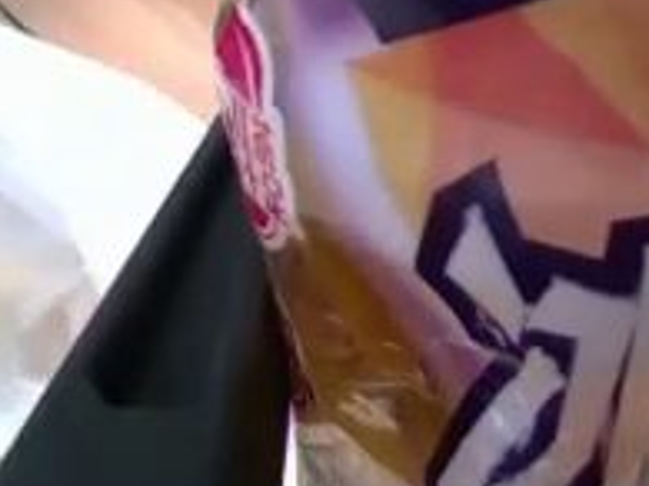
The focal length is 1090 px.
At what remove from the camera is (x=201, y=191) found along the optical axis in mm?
103

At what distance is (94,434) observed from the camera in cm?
8.2

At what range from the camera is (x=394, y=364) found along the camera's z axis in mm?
79

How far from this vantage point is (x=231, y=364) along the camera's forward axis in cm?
8.7

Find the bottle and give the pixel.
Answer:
(627, 51)

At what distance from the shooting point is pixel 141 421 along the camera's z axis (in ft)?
0.272

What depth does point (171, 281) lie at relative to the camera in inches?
3.79

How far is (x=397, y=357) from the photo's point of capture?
0.258ft

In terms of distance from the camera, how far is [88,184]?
0.415m
